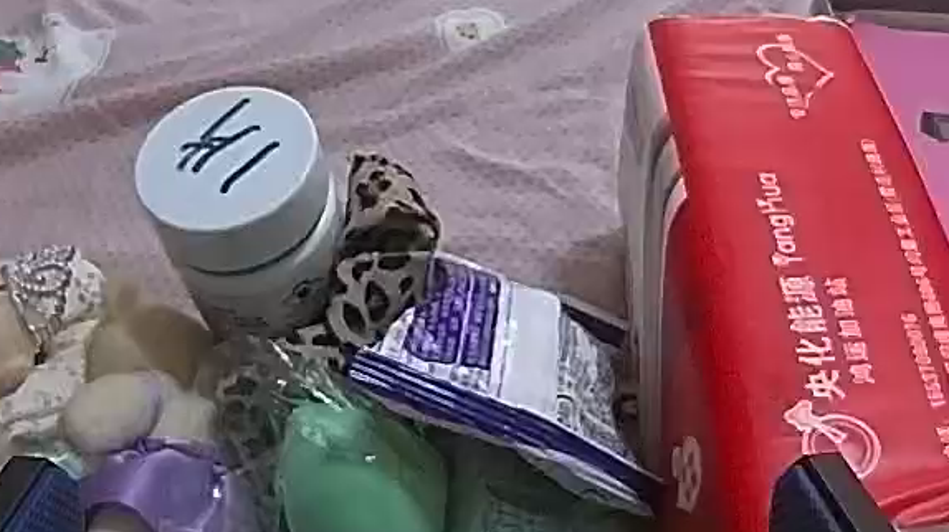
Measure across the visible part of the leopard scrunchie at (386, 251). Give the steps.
Actual size ≈ 8.6 cm
Opposite edges: (248, 457), (414, 181)
Size in the image = √((414 − 248)² + (457 − 181)²) = 322 px
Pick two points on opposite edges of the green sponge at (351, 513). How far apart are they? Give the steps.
Actual size ≈ 3.9 cm
Opposite edges: (281, 513), (445, 513)
Size in the image = 445 − 281 = 164 px
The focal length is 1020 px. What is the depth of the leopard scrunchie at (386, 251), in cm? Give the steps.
Distance from the camera = focal length × actual size ÷ size in the image = 1020 × 8.6 ÷ 322 = 27.2 cm
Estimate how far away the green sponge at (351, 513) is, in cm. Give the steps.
Distance from the camera = focal length × actual size ÷ size in the image = 1020 × 3.9 ÷ 164 = 24.3 cm
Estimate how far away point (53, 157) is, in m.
0.40
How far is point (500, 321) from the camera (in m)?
0.25
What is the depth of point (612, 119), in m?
0.40
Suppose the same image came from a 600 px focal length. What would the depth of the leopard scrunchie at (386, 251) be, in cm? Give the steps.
Distance from the camera = focal length × actual size ÷ size in the image = 600 × 8.6 ÷ 322 = 16.0 cm
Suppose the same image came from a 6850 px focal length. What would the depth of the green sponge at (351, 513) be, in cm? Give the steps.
Distance from the camera = focal length × actual size ÷ size in the image = 6850 × 3.9 ÷ 164 = 162.9 cm
